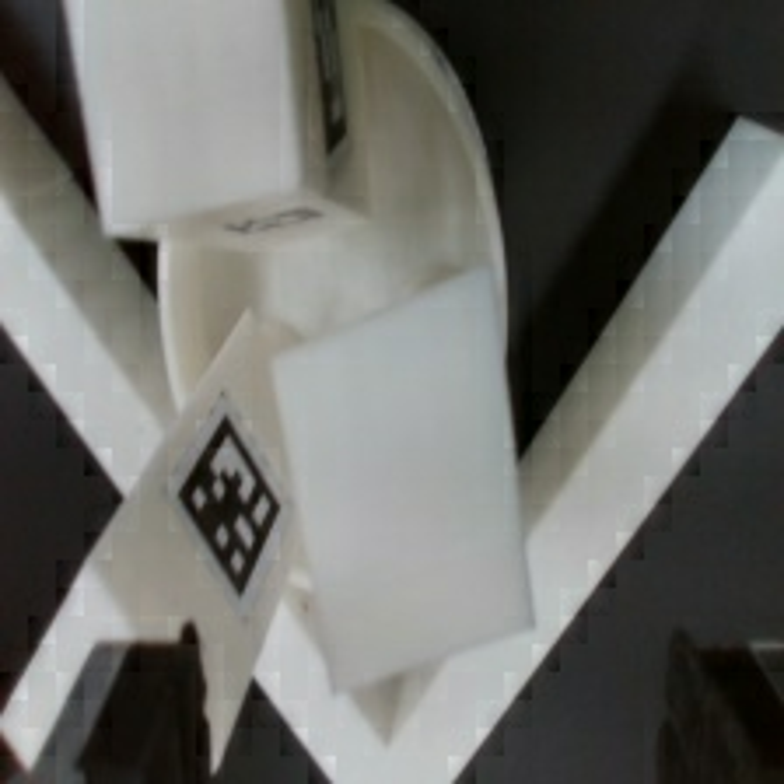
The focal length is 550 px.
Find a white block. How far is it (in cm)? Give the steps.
Pixel: (397, 421)
Opposite edges: (298, 498), (512, 462)
Size in pixels = sqrt((512 - 298)^2 + (498 - 462)^2) = 217 px
Physical size ≈ 3.4 cm
Distance = focal length * physical size / size in pixels = 550 * 3.4 / 217 = 8.6 cm
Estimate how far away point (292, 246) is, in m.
0.18
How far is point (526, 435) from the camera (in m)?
0.19
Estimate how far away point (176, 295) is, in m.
0.17
